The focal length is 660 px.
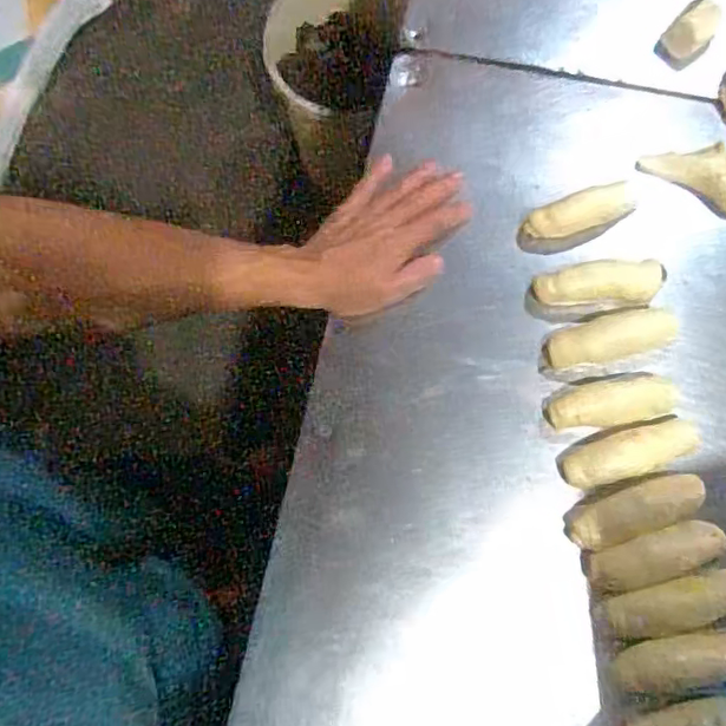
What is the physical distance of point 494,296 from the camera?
0.547 meters

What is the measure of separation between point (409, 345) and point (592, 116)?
275 millimetres

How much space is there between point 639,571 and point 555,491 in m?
0.081

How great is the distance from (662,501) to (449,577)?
170 millimetres

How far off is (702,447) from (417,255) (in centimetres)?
27.4

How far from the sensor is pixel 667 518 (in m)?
0.476

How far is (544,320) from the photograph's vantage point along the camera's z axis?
53.9 centimetres

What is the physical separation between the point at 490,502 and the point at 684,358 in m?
0.197

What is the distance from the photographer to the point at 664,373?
1.673ft

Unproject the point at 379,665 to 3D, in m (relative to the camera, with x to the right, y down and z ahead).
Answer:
(0.014, 0.224, 0.493)

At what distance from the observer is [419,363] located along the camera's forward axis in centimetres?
53.9

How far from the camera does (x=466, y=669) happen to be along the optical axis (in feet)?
1.593

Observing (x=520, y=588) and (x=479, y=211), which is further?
(x=479, y=211)

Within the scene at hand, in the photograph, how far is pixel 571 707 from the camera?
1.522 ft

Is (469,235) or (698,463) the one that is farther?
(469,235)

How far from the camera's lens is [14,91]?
1.565m

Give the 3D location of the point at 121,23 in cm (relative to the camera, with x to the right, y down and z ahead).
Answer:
(-60.1, -85.6, 169.2)

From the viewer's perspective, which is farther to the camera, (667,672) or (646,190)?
(646,190)

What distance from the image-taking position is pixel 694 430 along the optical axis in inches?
19.74

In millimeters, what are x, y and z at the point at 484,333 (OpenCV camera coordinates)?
(103, -24, 541)

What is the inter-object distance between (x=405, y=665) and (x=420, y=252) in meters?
0.321
